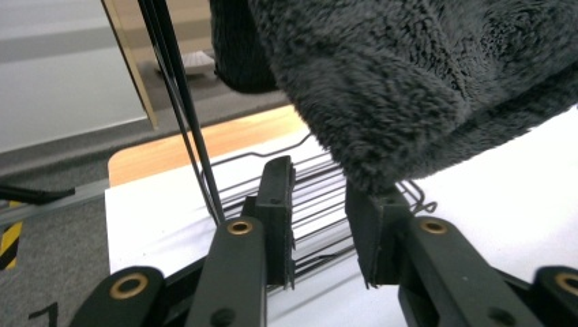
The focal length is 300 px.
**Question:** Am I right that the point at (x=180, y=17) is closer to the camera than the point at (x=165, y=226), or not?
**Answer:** No.

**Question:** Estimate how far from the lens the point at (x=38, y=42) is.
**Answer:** 101.3 centimeters.

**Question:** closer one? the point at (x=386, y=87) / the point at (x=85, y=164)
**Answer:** The point at (x=386, y=87).

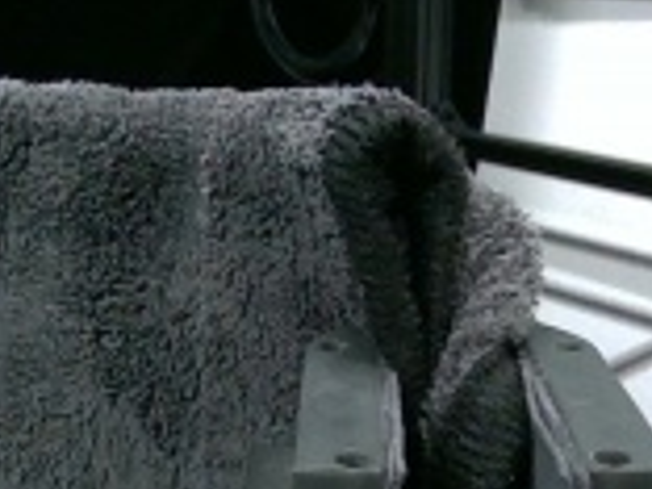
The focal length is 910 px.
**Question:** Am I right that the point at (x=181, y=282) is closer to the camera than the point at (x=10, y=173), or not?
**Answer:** Yes.

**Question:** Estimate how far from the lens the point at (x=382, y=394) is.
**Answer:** 8.9 centimeters.

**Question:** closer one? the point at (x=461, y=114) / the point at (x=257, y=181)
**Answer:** The point at (x=257, y=181).

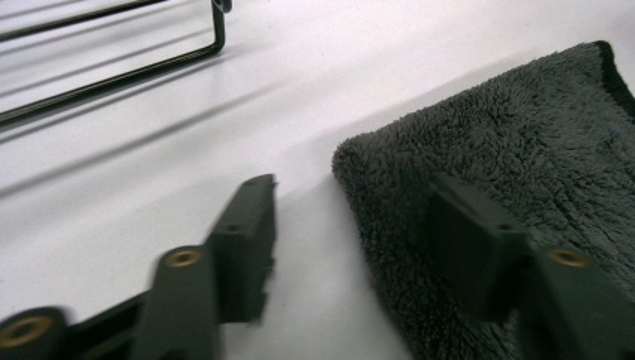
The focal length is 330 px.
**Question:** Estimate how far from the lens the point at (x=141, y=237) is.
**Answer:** 10.7 centimeters.

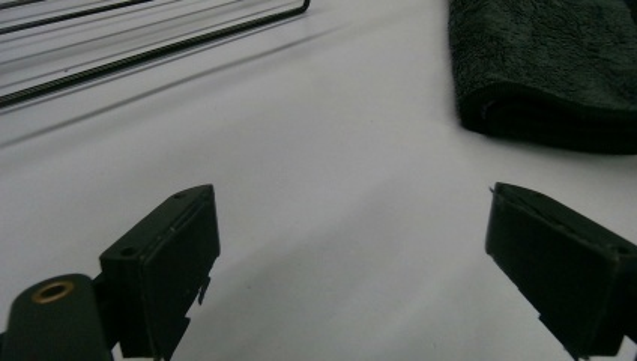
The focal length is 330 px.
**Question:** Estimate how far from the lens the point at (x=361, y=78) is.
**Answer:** 19.9 centimeters.

